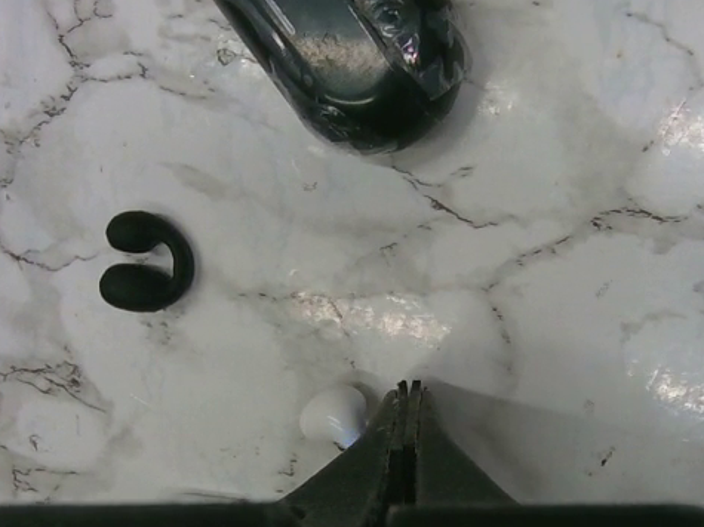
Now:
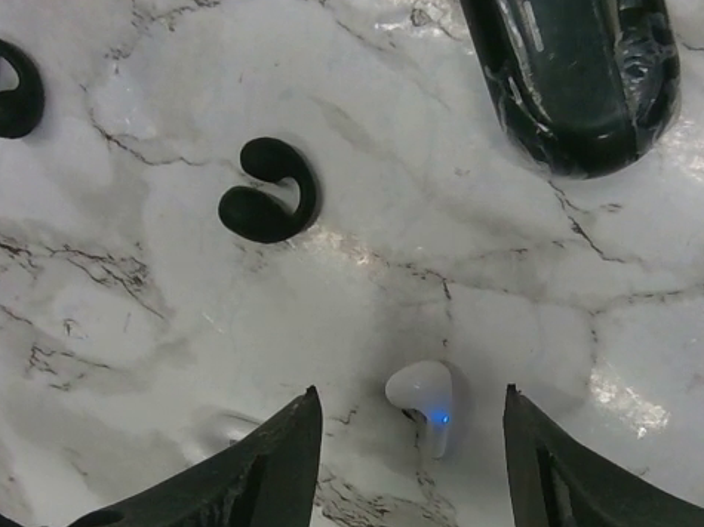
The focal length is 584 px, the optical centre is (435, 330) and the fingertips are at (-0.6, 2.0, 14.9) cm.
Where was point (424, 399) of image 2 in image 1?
[340, 428]
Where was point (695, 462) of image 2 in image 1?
[665, 427]
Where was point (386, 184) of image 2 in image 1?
[247, 222]
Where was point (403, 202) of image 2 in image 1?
[268, 233]
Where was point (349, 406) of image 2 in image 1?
[287, 455]
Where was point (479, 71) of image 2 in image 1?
[271, 81]
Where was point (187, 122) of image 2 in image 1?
[71, 222]
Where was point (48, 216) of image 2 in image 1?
out of view
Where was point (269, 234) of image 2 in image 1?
[155, 302]
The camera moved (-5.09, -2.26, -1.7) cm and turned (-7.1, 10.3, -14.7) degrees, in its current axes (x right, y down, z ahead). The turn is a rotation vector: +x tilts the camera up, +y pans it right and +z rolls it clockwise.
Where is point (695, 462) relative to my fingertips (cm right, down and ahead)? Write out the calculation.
Match in image 1: (665, 427)
Lens distortion: small
Corrected for the turn = (665, 427) rotated by (7.1, -10.3, 14.7) degrees = (528, 390)
Disparity in x = 528 - 695 = -167 px
Pixels from centre = 528 - 435 = 93 px
Depth = (focal length * move right - pixels from centre * move ahead) / disparity = (584 * (-5.09) - 93 * (-1.7)) / (-167) = (-2972.56 - (-158.1)) / (-167) = -2814.46 / (-167) = 16.9 cm
Right of the camera = (x - centre x) * depth / focal length = (695 - 435) * 16.9 / 584 = 7.5 cm
Down from the camera = (y - centre y) * depth / focal length = (462 - 330) * 16.9 / 584 = 3.8 cm
From the fingertips = (right, down, depth) - fingertips = (7.5, 3.8, 16.9) - (-0.6, 2.0, 14.9) = (8.1, 1.8, 2.0) cm
If I closed now, would that point be between the fingertips? no
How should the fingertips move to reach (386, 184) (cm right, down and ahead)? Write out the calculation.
Match in image 1: (247, 222)
Lens distortion: small
Corrected for the turn = (247, 222) rotated by (7.1, -10.3, 14.7) degrees = (162, 70)
Disparity in x = 162 - 386 = -224 px
Pixels from centre = 162 - 435 = -273 px
Depth = (focal length * move right - pixels from centre * move ahead) / disparity = (584 * (-5.09) - (-273) * (-1.7)) / (-224) = (-2972.56 - 464.1) / (-224) = -3436.66 / (-224) = 15.3 cm
Right of the camera = (x - centre x) * depth / focal length = (386 - 435) * 15.3 / 584 = -1.3 cm
Down from the camera = (y - centre y) * depth / focal length = (184 - 330) * 15.3 / 584 = -3.8 cm
From the fingertips = (right, down, depth) - fingertips = (-1.3, -3.8, 15.3) - (-0.6, 2.0, 14.9) = (-0.7, -5.8, 0.4) cm
If I closed now, would that point be between the fingertips? no
